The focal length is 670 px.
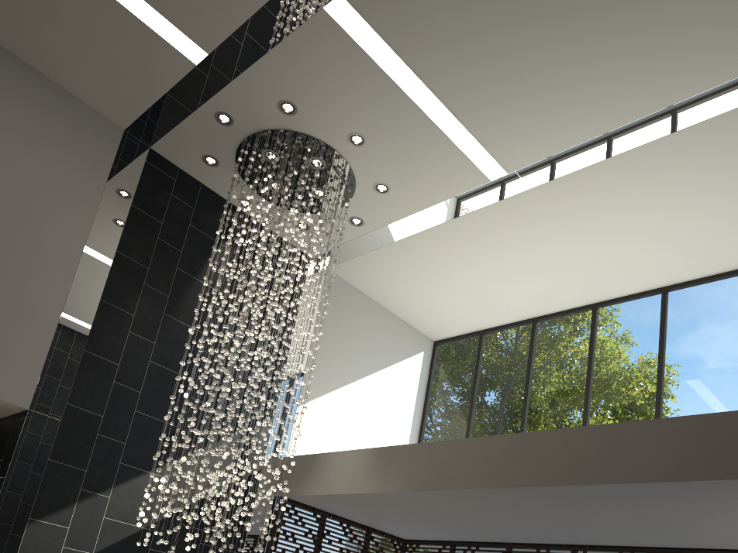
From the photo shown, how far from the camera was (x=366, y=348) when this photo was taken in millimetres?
9322

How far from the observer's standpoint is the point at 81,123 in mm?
7194

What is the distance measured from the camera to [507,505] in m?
6.02

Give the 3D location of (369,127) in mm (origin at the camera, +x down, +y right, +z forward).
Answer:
(-1357, 4, 6851)

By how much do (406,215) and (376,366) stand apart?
2.43 m

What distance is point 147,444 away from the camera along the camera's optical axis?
6644mm

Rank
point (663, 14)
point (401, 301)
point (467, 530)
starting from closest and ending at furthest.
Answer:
point (663, 14) → point (467, 530) → point (401, 301)

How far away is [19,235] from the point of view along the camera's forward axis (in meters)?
6.40

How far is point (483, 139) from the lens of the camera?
671 centimetres

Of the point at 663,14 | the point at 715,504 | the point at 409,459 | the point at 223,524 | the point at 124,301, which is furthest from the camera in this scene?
the point at 124,301

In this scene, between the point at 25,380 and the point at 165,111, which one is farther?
the point at 165,111

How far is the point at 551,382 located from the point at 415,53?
14.6 ft

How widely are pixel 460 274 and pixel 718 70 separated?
373 centimetres

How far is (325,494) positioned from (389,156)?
357 cm

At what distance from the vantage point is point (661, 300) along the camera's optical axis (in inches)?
318

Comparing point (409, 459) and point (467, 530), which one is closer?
point (409, 459)

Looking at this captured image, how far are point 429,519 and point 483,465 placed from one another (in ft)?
6.05

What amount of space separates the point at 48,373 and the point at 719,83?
20.3ft

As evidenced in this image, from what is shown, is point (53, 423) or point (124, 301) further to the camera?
point (124, 301)

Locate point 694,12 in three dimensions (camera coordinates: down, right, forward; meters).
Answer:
(-1.80, 2.30, 5.32)

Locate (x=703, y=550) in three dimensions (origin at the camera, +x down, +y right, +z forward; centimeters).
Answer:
(266, 333, 621)

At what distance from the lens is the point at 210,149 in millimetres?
7549

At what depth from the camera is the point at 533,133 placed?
654 cm
